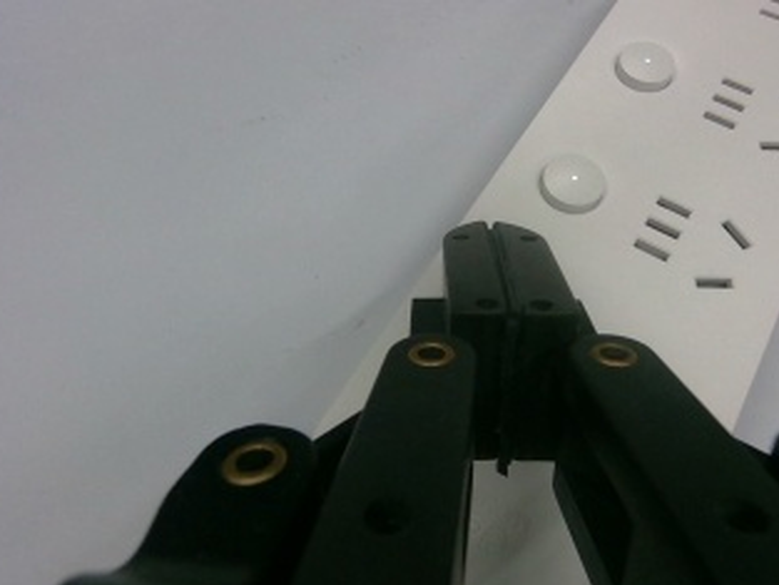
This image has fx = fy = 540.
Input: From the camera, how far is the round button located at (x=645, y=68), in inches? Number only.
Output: 5
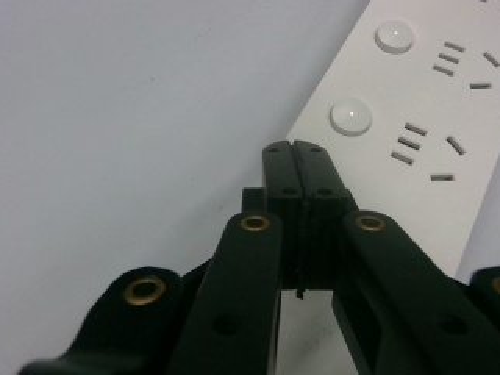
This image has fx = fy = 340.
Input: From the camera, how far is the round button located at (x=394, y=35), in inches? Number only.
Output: 5
